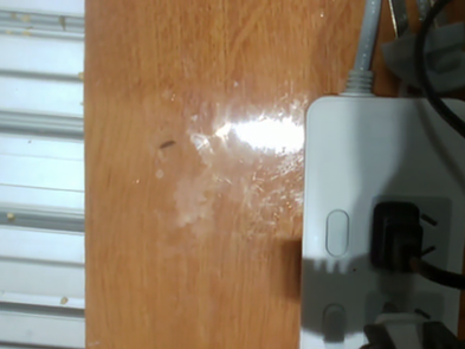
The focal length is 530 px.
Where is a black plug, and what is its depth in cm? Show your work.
Pixel: (395, 231)
Edges: (395, 271), (399, 203)
Size in pixels = √((399 − 395)² + (271 − 203)²) = 68 px
True size ≈ 2.8 cm
Distance = focal length × true size / size in pixels = 530 × 2.8 / 68 = 21.8 cm
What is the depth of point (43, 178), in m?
0.259
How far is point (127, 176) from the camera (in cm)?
25.6
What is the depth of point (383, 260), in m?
0.218
